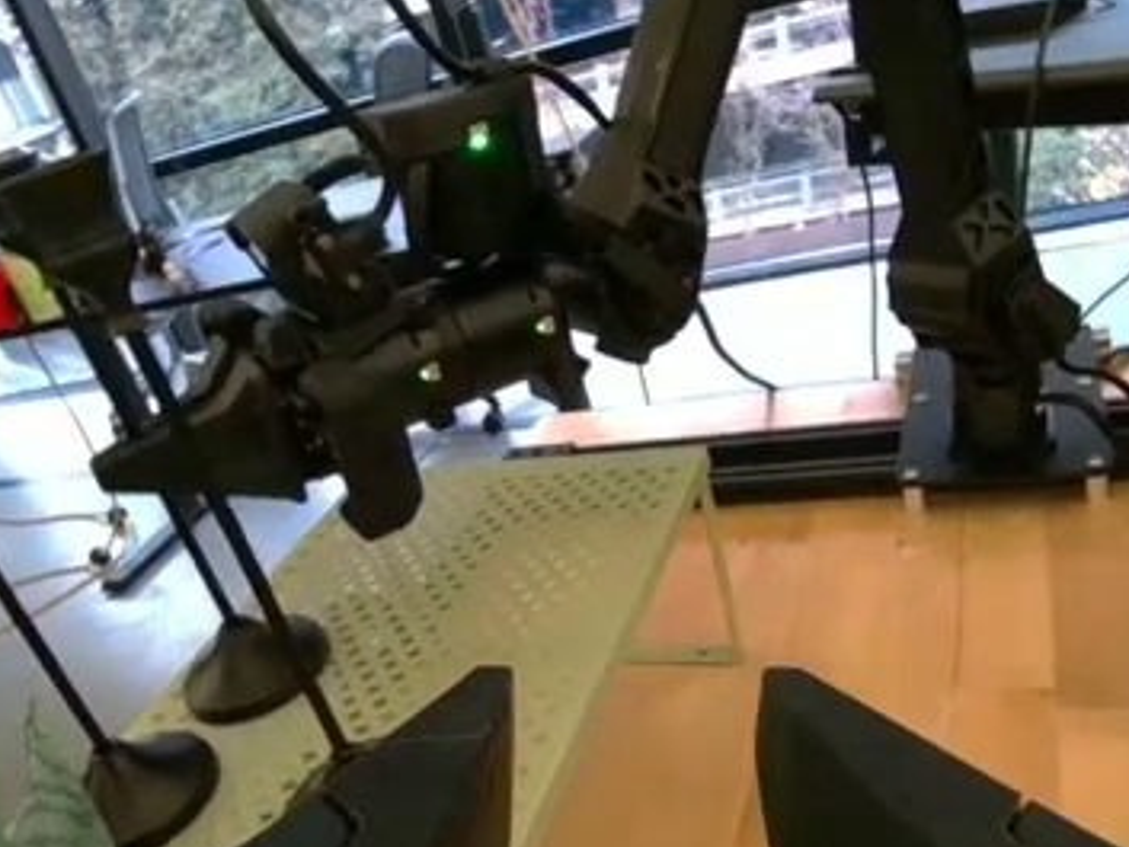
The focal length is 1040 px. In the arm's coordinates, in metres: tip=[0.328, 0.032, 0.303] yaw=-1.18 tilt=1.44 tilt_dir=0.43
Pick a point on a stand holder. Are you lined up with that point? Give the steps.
Stand holder: at (155, 775)
Where the gripper would land if lowered straight down: below the image
Error right in the image ≈ -0.208 m
Error up in the image ≈ 0.226 m
Image right, in the arm's axes = (cos(yaw), sin(yaw)) = (cos(-1.18), sin(-1.18)) = (0.381, -0.925)
Image up, in the arm's axes = (-sin(yaw), cos(yaw)) = (0.925, 0.381)
Move = error right × image right + error up × image up = -0.208 × (0.381, -0.925) + 0.226 × (0.925, 0.381) = (0.130, 0.279) m
Goal = tip + move = (0.328, 0.032) + (0.130, 0.279) = (0.458, 0.311) m
Length of the move = √(0.130² + 0.279²) = 0.308 m
Lined up (within 0.02 m)? 0.308 ≥ 0.02, so no
